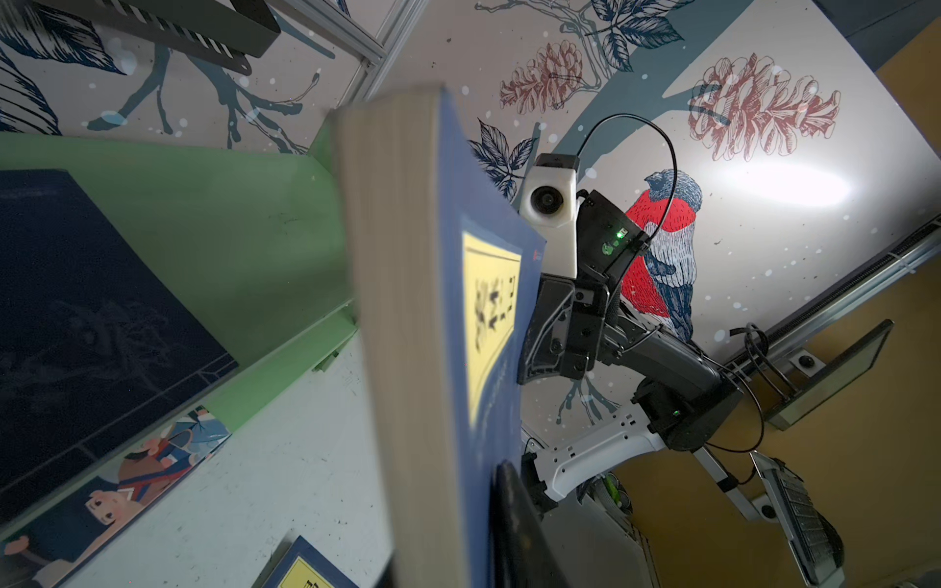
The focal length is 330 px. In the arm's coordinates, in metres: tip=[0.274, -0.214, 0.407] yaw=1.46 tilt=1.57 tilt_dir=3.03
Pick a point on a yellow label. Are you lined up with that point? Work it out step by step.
Yellow label: pixel (302, 570)
Going straight down, the gripper lands: below the image
Gap right in the image ~ 0.065 m
Gap up in the image ~ 0.134 m
Image right, in the arm's axes = (cos(yaw), sin(yaw)) = (cos(1.46), sin(1.46)) = (0.111, 0.994)
Image up, in the arm's axes = (-sin(yaw), cos(yaw)) = (-0.994, 0.111)
Move = gap right * image right + gap up * image up = 0.065 * (0.111, 0.994) + 0.134 * (-0.994, 0.111) = (-0.126, 0.079) m
Goal = tip + move = (0.274, -0.214) + (-0.126, 0.079) = (0.148, -0.135) m
Length of the move = sqrt((-0.126)**2 + 0.079**2) = 0.149 m
Lined up (within 0.02 m)? 0.149 >= 0.02, so no
